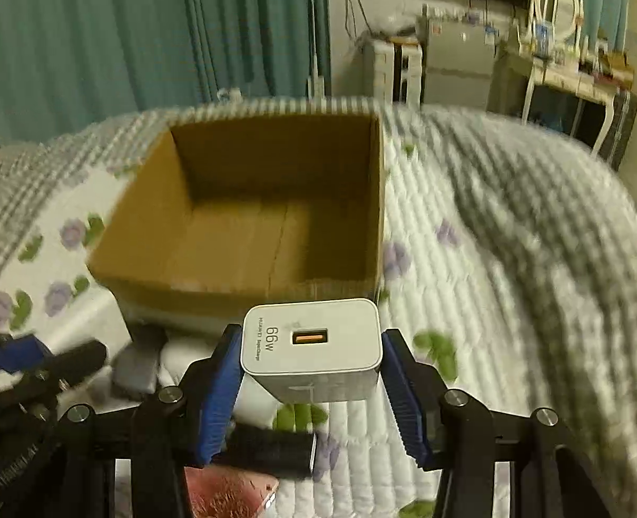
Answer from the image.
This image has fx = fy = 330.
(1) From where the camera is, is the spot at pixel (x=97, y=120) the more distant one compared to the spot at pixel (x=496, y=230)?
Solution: Yep.
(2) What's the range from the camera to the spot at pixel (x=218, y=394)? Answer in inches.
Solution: 3.1 in.
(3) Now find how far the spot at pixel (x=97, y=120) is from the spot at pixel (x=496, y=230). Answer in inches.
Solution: 57.8 in.
